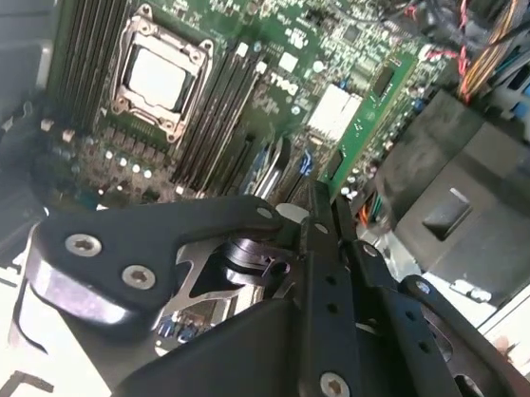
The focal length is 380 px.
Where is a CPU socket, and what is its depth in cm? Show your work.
Location: (162, 71)
Opposite edges: (119, 53), (200, 94)
Apparent size = sqrt((200 - 119)^2 + (94 - 53)^2) = 91 px
True size ≈ 7.7 cm
Depth = focal length * true size / apparent size = 380 * 7.7 / 91 = 32.2 cm
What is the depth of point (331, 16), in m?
0.31
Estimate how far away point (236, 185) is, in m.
0.39
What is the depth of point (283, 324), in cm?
8.5
